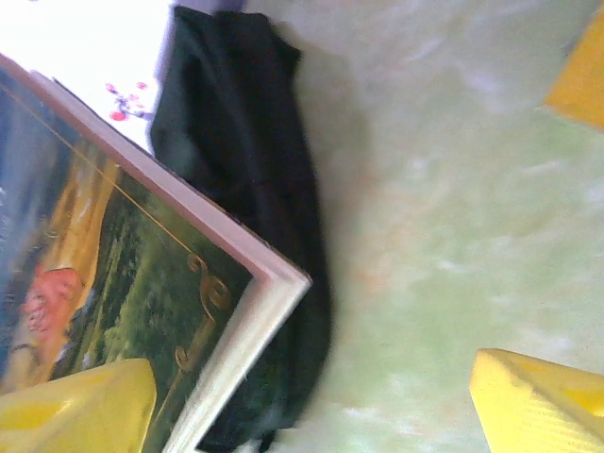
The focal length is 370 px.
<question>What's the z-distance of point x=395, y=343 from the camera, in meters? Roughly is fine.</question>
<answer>0.24 m</answer>
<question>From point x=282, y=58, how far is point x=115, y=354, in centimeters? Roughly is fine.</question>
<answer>29 cm</answer>
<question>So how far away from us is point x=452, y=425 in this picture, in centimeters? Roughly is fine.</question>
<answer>21 cm</answer>
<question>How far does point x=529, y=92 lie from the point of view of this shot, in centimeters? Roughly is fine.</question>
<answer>17 cm</answer>
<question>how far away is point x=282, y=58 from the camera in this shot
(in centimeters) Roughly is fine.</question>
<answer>33 cm</answer>
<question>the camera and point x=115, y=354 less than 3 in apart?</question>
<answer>nope</answer>
